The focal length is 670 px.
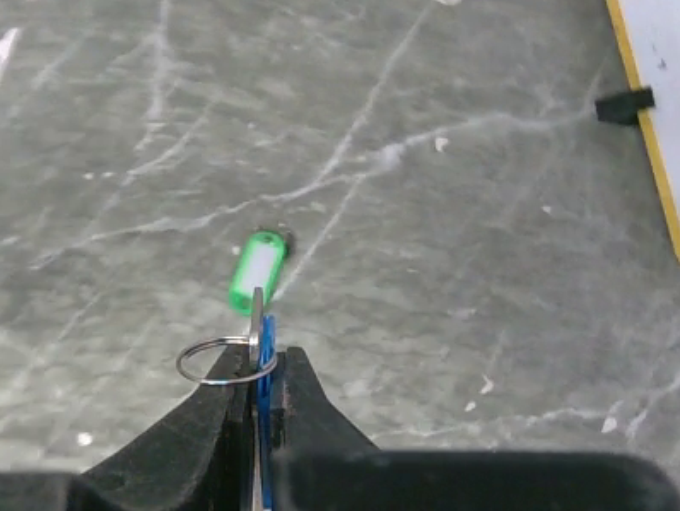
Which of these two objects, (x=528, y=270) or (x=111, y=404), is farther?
(x=528, y=270)

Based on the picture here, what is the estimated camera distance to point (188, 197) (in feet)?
1.25

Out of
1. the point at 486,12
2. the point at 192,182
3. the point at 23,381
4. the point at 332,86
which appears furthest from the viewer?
the point at 486,12

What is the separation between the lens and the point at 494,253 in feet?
1.34

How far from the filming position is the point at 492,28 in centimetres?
43.6

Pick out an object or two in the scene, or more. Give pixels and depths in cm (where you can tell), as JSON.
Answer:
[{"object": "blue key", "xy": [269, 371], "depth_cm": 12.3}, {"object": "small silver ring", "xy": [222, 361]}]

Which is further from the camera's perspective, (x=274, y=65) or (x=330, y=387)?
(x=274, y=65)

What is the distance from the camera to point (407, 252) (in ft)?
1.31

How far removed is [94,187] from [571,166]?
288 mm

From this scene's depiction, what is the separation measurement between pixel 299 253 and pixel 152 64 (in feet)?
0.46

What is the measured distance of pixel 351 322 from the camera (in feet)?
1.26

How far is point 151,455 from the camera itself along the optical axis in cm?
8.4

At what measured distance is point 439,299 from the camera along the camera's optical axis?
39.7cm

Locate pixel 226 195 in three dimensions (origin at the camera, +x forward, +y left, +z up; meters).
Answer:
(0.385, 0.066, 0.034)

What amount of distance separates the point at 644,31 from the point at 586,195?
0.335ft

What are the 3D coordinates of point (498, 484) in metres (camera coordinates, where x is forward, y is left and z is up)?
(0.035, -0.008, -0.012)

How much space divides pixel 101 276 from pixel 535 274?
25.3 cm

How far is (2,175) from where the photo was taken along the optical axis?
1.195 ft
